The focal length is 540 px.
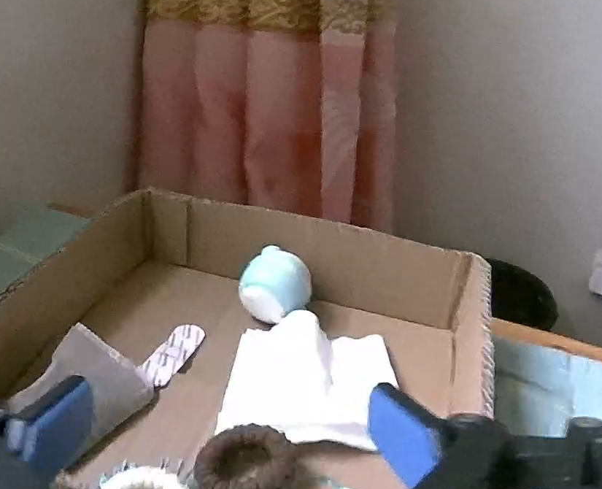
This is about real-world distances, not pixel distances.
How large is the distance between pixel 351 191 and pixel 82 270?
1.634ft

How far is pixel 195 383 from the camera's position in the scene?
305 mm

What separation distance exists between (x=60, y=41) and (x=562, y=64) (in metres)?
0.872

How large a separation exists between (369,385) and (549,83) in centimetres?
87.7

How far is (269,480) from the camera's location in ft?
0.770

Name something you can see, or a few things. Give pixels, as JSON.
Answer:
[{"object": "brown ring", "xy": [247, 466]}, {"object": "cardboard box", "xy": [468, 330]}]

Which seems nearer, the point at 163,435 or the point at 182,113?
the point at 163,435

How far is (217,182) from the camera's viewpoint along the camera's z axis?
0.719 m

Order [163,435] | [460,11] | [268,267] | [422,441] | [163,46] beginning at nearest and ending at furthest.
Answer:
[422,441] → [163,435] → [268,267] → [163,46] → [460,11]

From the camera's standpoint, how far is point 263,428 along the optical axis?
256 millimetres

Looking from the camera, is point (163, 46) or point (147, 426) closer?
point (147, 426)

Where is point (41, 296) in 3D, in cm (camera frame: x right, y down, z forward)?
(-15.2, 3.0, 29.4)

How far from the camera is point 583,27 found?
87.7 cm

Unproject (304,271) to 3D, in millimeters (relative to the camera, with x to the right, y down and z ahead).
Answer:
(2, 18, 356)

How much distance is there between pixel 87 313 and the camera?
346mm

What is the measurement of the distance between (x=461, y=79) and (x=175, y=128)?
57.8cm

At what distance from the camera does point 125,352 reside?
0.320 metres

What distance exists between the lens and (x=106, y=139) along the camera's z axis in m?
0.658
